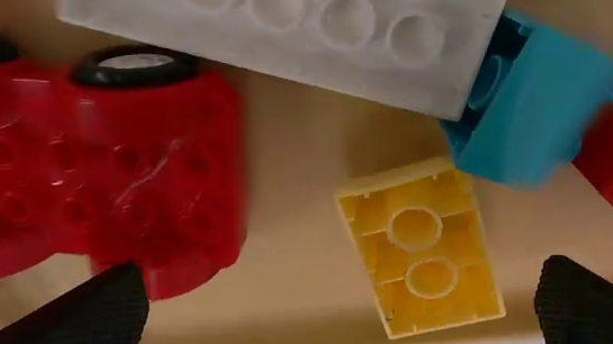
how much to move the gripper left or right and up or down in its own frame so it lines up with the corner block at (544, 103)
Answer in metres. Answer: 0.040 m to the right, 0.038 m up
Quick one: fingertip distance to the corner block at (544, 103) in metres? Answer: 0.056 m
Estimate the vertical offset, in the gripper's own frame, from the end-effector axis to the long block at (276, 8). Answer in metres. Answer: 0.052 m up
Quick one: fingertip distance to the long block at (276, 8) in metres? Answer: 0.063 m
